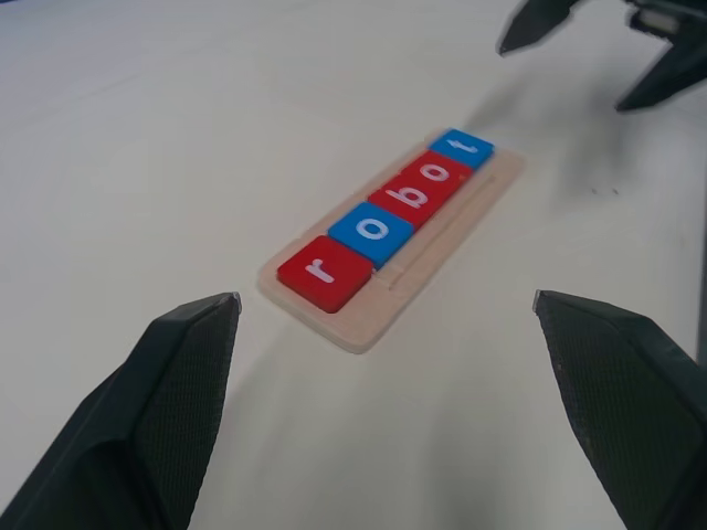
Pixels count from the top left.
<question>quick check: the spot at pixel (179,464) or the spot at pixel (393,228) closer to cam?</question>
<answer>the spot at pixel (179,464)</answer>
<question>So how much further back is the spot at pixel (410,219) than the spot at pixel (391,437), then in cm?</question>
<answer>6.0 centimetres</answer>
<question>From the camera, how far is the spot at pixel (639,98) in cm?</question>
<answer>18.6 centimetres</answer>
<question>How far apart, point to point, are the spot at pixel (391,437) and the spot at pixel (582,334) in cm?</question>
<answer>8.1 centimetres</answer>
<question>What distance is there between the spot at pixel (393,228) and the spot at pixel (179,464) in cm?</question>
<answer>14.7 centimetres</answer>
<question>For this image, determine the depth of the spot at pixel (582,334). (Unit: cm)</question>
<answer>8.5 centimetres</answer>
